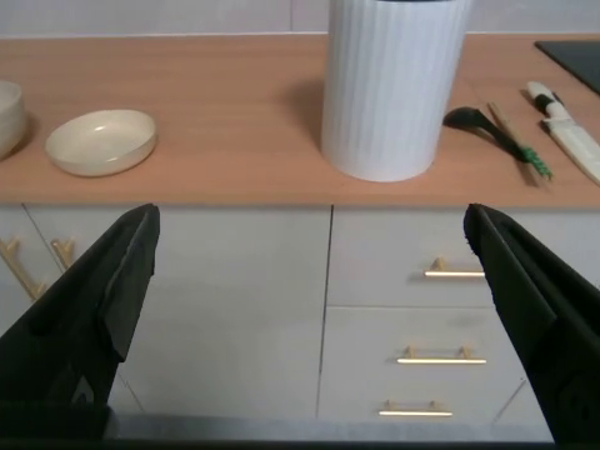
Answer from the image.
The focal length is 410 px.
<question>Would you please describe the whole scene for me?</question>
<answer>The view shows a kitchen-style counter with a wood-toned top above pale cabinets and drawers fitted with metallic handles. On the counter are a shallow cream dish, part of another pale vessel, a tall ribbed white container and a few utensils. Dark gripper fingers frame the lower left and right of the view.</answer>
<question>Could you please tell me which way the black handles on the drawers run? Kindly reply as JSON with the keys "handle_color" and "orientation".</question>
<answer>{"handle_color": "gold, not black", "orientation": "horizontal"}</answer>
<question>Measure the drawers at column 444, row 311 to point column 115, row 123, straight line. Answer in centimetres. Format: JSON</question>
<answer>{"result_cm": 52.8}</answer>
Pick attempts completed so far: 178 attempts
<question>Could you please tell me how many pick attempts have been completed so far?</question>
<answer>178 attempts</answer>
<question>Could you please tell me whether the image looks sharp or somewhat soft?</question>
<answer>The image looks somewhat soft, with fine details slightly blurred.</answer>
